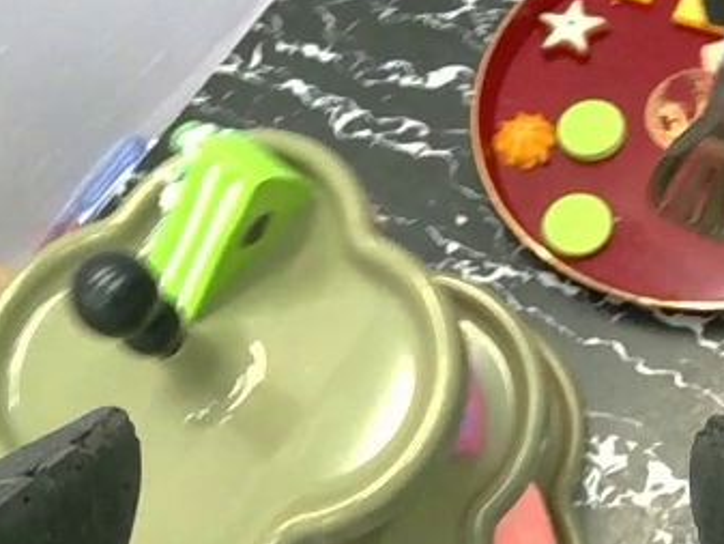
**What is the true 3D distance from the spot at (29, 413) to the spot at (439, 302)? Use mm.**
approximately 171 millimetres

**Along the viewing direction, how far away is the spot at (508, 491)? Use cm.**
approximately 40.7 centimetres

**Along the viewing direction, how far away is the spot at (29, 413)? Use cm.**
approximately 37.4 centimetres

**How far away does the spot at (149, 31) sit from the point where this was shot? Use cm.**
approximately 72.7 centimetres

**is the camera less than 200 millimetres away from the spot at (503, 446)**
no

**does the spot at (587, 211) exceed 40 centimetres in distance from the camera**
yes

